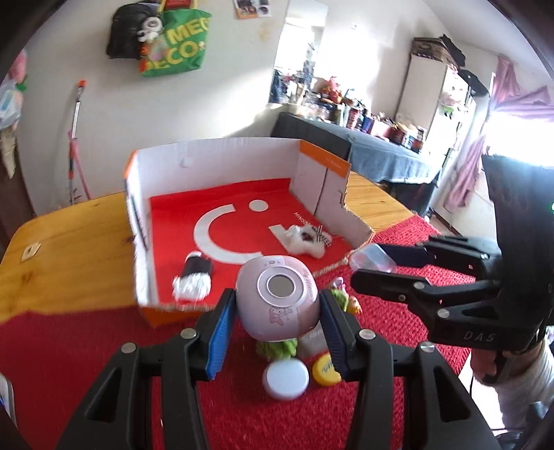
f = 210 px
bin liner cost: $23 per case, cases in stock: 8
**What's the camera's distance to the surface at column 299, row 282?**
Approx. 113 millimetres.

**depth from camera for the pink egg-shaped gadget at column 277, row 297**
Approx. 108 millimetres.

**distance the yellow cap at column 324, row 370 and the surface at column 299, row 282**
Approx. 103 millimetres.

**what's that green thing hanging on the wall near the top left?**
it's a green bag with big yellow and red lettering on it.

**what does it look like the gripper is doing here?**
it looks like it's picking up a white round-topped container from among the small items on the table, maybe to put it in the open box.

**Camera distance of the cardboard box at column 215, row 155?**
Approx. 293 millimetres.

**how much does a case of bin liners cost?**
a case of bin liners costs $23.

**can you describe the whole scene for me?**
a black two-fingered gripper is over a wooden table partly covered with a dark red cloth, with a white-walled, red-bottomed open box and a bunch of small items on it. another black gripper device comes in from the right with someone's hand on it. behind that there's a cluttered table with a dark cloth, a white cabinet and a bright window with a purple curtain.

